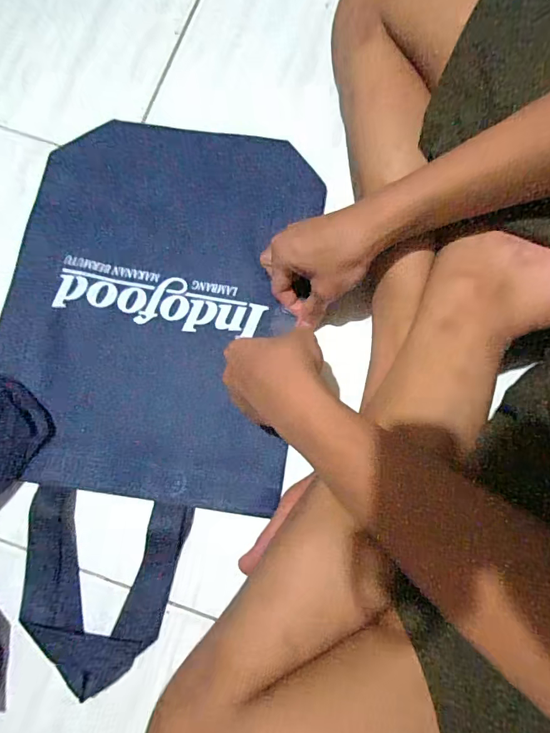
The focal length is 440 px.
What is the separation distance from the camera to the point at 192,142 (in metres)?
0.489

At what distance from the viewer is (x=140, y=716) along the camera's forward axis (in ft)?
1.140

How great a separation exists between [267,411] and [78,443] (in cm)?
21.2

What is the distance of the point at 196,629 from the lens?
377 millimetres

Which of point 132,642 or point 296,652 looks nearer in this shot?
point 296,652

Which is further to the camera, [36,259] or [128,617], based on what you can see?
[36,259]

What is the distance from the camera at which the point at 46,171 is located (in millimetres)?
483

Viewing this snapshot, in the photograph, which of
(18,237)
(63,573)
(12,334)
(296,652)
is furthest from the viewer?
(18,237)

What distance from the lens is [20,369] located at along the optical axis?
43.2 cm

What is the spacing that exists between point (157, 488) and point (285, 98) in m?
0.438

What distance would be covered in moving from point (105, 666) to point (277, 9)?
2.369ft

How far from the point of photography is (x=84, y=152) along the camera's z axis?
0.479 metres

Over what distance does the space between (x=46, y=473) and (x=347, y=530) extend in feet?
0.957

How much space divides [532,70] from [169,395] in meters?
0.427

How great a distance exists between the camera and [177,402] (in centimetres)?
42.9

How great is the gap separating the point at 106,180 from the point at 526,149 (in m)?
0.391

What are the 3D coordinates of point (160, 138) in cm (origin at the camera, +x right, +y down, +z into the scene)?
(-12.6, -24.9, 49.0)

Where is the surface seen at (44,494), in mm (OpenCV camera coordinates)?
(-215, 120, 405)

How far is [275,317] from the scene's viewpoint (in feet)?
1.462

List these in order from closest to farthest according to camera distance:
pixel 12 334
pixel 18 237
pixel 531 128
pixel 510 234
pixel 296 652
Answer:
pixel 296 652 < pixel 531 128 < pixel 510 234 < pixel 12 334 < pixel 18 237

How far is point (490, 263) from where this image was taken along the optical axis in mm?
349

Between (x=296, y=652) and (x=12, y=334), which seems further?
(x=12, y=334)

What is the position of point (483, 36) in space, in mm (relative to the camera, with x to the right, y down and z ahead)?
(171, -270, 367)
